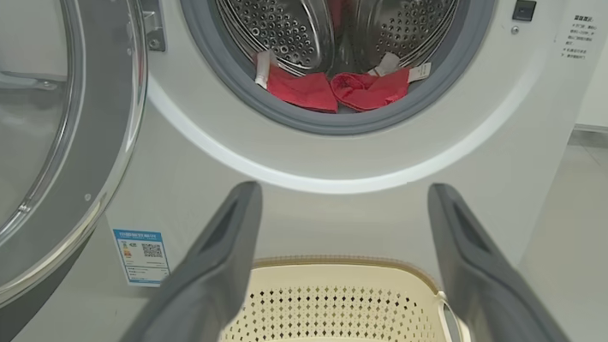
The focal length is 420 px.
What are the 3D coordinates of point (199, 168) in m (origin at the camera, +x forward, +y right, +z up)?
(0.497, -0.120, 0.002)

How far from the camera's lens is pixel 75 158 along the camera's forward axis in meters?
0.330

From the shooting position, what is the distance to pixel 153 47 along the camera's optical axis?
436 mm

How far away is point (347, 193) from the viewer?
1.653 feet

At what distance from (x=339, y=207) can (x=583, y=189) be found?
0.711 metres

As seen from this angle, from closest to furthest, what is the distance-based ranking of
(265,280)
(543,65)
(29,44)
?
(29,44), (543,65), (265,280)

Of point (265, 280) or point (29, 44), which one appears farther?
point (265, 280)

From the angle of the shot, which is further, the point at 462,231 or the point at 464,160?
the point at 464,160

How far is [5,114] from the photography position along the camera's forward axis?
11.47 inches

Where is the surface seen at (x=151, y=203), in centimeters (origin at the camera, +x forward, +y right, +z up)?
(53.3, -18.4, -3.9)

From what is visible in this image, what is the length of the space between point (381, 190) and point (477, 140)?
0.414ft

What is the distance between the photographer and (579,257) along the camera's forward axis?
73.3 centimetres

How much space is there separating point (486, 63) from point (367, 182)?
19.4 centimetres

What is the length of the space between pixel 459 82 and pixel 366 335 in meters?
0.339

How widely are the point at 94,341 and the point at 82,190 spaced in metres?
0.354

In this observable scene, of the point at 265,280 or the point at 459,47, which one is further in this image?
the point at 265,280

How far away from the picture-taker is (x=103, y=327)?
59.9 cm

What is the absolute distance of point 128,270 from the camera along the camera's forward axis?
60.3 cm

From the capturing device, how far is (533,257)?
2.383 feet

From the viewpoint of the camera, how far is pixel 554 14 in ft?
1.228

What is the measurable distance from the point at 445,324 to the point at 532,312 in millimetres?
437

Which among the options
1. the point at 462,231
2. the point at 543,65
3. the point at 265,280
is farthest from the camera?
the point at 265,280

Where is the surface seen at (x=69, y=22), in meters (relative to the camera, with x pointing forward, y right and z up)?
(0.312, -0.172, 0.109)
